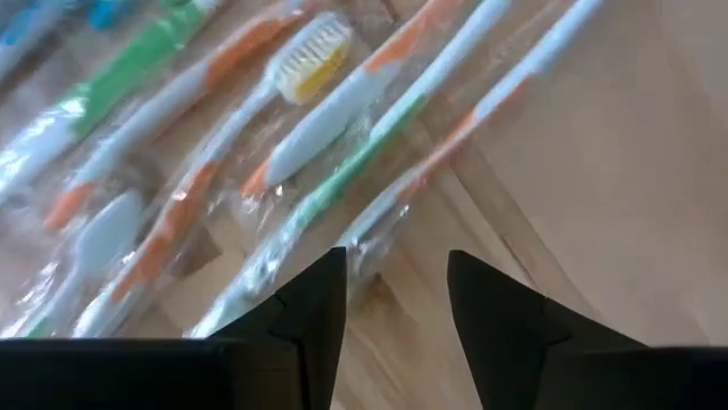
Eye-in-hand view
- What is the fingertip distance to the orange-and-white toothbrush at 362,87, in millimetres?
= 64
